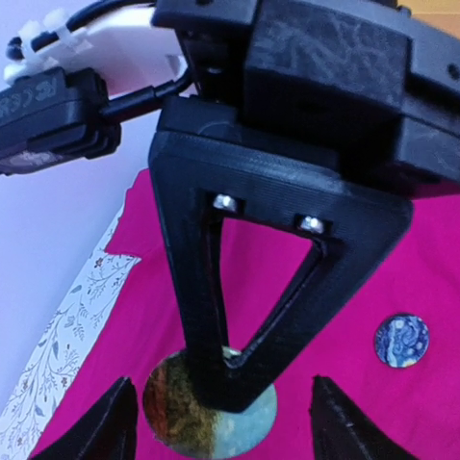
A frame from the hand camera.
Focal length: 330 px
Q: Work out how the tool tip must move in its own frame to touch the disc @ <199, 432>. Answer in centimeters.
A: left 0.8 cm, then down 1.4 cm, then back 0.7 cm
